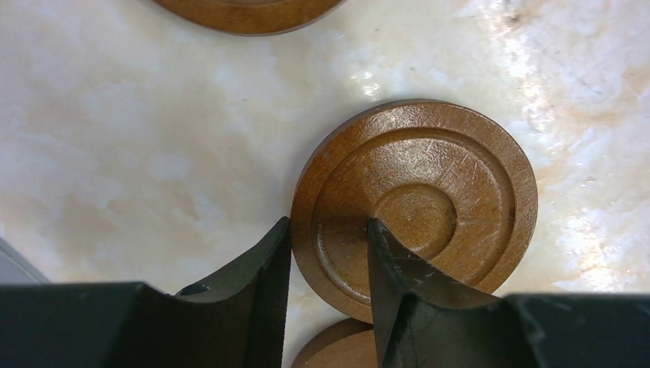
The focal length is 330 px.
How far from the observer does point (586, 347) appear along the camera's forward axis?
3.0 centimetres

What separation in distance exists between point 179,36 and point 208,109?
28 mm

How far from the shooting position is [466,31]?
5.03 inches

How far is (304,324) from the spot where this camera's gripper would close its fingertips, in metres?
0.063

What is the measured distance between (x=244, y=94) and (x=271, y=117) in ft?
0.045

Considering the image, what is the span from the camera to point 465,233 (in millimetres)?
148

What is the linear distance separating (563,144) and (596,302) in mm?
140

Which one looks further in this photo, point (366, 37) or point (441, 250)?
point (441, 250)

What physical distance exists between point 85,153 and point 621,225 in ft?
0.823

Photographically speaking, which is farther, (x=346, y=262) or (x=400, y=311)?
(x=346, y=262)

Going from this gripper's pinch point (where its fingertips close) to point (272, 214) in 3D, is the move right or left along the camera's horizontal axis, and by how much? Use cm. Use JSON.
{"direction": "left", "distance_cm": 2.7}

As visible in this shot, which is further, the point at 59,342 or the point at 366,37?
the point at 366,37

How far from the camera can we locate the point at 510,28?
0.128 metres

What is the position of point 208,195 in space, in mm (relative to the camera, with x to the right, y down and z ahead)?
(-55, 5, 147)

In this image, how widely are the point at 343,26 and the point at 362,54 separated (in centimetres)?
1.2

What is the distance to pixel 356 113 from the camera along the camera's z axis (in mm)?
137

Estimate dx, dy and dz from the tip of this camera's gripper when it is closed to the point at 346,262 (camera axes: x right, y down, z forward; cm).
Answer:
(0.8, 1.7, 0.2)

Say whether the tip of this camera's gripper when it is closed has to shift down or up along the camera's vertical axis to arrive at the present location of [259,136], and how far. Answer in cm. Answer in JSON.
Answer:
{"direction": "up", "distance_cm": 3.9}

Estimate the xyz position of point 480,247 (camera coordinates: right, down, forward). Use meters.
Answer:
(0.069, 0.029, 0.150)

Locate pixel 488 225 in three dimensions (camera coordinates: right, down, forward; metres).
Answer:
(0.070, 0.018, 0.146)

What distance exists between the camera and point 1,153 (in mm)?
137

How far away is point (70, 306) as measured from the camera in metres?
0.032

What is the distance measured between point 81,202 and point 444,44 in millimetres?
169

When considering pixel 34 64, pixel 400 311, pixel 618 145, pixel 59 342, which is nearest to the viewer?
pixel 59 342

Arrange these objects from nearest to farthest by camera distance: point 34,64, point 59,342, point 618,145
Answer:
point 59,342 → point 34,64 → point 618,145

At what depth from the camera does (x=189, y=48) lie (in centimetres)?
12.6

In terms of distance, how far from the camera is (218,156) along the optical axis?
14.2 cm
